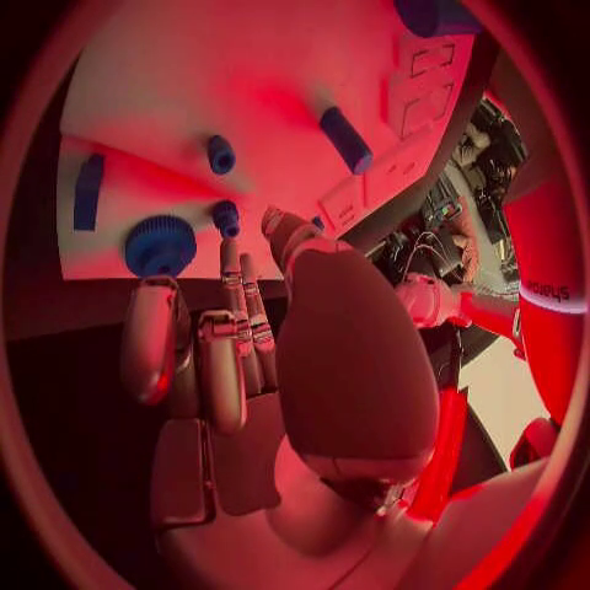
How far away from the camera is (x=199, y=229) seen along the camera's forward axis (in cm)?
12.9

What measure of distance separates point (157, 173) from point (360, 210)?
0.276 metres

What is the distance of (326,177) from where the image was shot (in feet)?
0.488

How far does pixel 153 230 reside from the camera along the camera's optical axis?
8.9cm

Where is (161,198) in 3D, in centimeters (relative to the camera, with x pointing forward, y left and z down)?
(8.3, 8.5, -5.1)

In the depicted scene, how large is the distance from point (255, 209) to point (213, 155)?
80mm

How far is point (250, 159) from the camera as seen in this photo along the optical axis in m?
0.090

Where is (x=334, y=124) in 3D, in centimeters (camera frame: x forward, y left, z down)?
(7.9, -2.7, -8.3)

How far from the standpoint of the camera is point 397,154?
15.2 centimetres

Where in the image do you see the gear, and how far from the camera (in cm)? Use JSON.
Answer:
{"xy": [160, 243], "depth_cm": 9.9}

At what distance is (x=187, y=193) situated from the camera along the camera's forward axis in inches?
3.66

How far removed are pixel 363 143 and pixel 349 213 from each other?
0.580 feet

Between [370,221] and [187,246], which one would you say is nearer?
[187,246]

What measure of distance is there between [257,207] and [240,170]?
48 millimetres

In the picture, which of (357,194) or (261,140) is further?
(357,194)

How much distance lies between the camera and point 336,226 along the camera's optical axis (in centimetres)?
26.3

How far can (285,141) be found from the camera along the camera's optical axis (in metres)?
0.091

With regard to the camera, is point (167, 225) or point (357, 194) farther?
point (357, 194)
